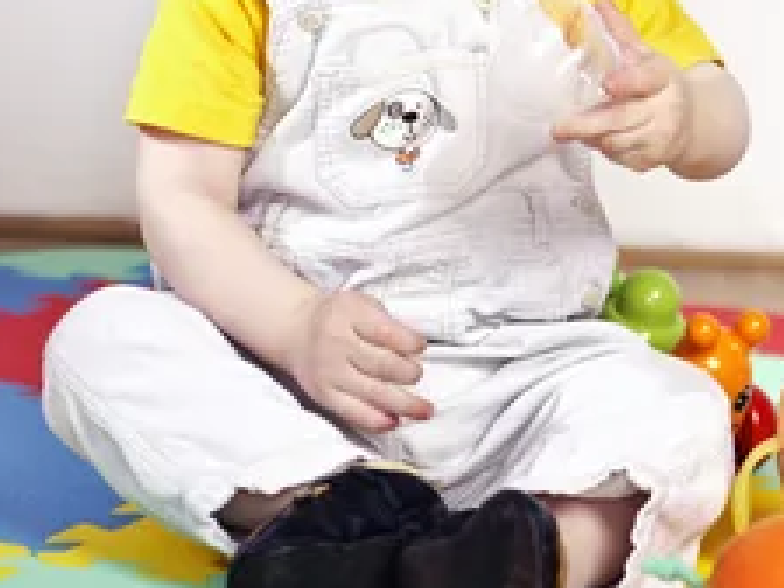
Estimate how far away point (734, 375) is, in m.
1.590
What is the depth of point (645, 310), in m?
1.625
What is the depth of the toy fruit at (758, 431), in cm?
155.5
